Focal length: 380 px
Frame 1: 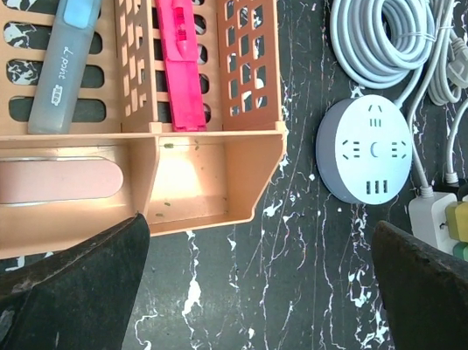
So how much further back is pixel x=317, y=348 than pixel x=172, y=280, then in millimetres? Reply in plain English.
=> The camera's distance to pixel x=317, y=348 is greater than its distance to pixel x=172, y=280 by 65 millimeters.
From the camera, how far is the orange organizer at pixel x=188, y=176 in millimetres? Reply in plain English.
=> In camera coordinates, the orange organizer at pixel x=188, y=176 has a depth of 302 millimeters.
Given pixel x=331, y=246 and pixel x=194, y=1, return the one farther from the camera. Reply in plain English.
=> Measured from the camera, the farther of pixel x=331, y=246 and pixel x=194, y=1 is pixel x=331, y=246.
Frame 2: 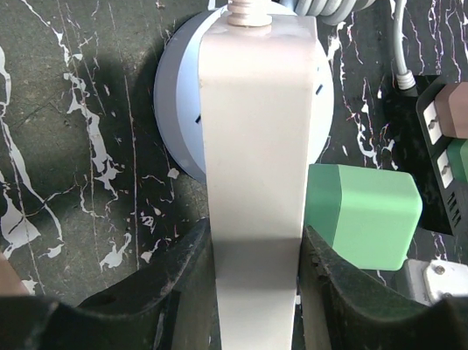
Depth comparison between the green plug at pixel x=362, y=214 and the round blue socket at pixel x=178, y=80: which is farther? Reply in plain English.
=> Checking the green plug at pixel x=362, y=214 against the round blue socket at pixel x=178, y=80, the farther from the camera turns out to be the round blue socket.
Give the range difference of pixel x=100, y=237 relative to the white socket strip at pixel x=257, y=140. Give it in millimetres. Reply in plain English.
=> Compared with the white socket strip at pixel x=257, y=140, pixel x=100, y=237 is farther from the lens by 100 millimeters.
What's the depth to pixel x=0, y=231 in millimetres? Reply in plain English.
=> The z-distance from the camera to pixel x=0, y=231 is 179 millimeters.
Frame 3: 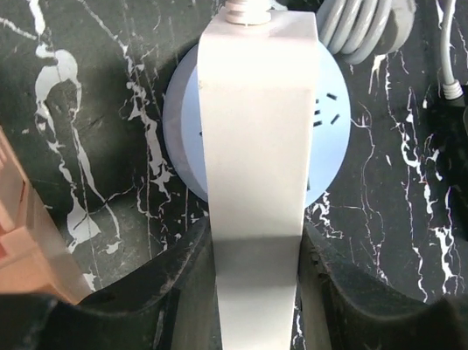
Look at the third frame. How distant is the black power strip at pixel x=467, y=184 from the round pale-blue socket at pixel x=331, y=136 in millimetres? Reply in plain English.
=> The estimated distance from the black power strip at pixel x=467, y=184 to the round pale-blue socket at pixel x=331, y=136 is 178 millimeters.
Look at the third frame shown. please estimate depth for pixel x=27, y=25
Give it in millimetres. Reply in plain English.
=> Along the camera's viewing axis, pixel x=27, y=25 is 174 millimeters out.
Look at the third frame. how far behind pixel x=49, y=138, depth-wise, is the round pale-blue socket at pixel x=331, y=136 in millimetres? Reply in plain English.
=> The depth of the round pale-blue socket at pixel x=331, y=136 exceeds that of pixel x=49, y=138 by 39 millimeters.
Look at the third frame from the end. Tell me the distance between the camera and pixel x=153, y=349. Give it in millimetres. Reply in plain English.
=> Pixel x=153, y=349 sits 294 millimeters from the camera.
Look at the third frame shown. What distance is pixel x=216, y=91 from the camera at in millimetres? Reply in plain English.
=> As far as I can tell, pixel x=216, y=91 is 96 millimeters from the camera.
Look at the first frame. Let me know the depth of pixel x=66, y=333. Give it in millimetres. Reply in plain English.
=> The depth at pixel x=66, y=333 is 91 millimeters.
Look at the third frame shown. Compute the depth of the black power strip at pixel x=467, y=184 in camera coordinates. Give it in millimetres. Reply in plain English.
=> The distance between the lens and the black power strip at pixel x=467, y=184 is 317 millimeters.
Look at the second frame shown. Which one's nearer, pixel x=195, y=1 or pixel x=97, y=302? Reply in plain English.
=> Comparing pixel x=195, y=1 with pixel x=97, y=302, the nearer to the camera is pixel x=97, y=302.
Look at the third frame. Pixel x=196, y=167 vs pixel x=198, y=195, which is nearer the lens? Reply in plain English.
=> In the depth comparison of pixel x=196, y=167 and pixel x=198, y=195, the closer one is pixel x=196, y=167.
